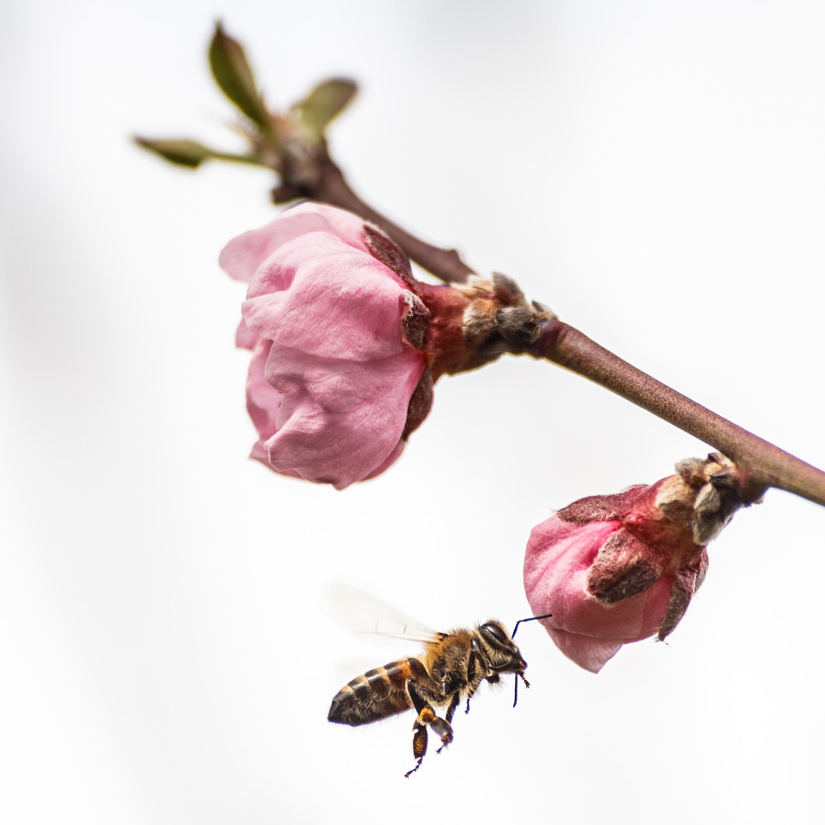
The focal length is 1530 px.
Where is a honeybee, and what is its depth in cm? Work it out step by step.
Position in the image: (424, 671)
Edges: (338, 691), (523, 660)
Size in pixels = √((523 - 338)² + (691 - 660)²) = 188 px
Physical size ≈ 1.3 cm
Depth = focal length · physical size / size in pixels = 1530 · 1.3 / 188 = 10.6 cm
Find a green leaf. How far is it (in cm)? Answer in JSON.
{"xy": [191, 152], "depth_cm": 11.2}
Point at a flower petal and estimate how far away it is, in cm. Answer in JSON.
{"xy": [327, 301], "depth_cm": 8.9}
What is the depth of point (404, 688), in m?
0.107
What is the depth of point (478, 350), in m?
0.093
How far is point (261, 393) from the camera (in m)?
0.095
